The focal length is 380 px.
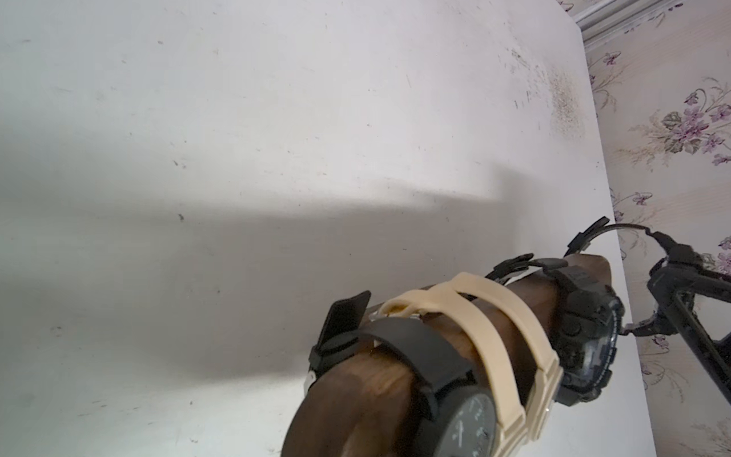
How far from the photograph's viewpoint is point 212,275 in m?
0.163

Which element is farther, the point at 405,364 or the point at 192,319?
the point at 192,319

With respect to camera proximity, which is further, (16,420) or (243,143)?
(243,143)

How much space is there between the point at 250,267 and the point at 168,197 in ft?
0.147

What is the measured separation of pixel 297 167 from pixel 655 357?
0.689 meters

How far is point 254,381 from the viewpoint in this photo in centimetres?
16.5

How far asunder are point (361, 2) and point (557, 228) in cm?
31.6

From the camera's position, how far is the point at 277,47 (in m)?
0.216

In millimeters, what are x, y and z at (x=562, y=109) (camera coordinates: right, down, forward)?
(261, -145, 543)

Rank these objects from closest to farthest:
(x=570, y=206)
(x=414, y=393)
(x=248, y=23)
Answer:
(x=414, y=393) → (x=248, y=23) → (x=570, y=206)

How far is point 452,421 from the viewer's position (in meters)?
0.104

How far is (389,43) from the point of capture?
0.958 feet

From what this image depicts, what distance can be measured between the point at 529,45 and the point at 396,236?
373mm

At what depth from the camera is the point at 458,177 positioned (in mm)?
322

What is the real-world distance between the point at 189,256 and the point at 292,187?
6.4 cm

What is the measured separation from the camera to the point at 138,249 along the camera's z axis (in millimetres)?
145

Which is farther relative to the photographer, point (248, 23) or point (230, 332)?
point (248, 23)

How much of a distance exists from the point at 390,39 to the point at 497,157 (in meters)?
0.152

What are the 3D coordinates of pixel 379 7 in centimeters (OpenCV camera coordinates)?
(0.9, -14.8, 29.3)

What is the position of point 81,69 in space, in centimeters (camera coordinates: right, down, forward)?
(-10.9, -5.6, 14.6)

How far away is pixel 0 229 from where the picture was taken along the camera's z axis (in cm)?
11.8

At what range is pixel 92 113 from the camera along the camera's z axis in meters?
0.145

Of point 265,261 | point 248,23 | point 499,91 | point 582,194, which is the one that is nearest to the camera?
point 265,261
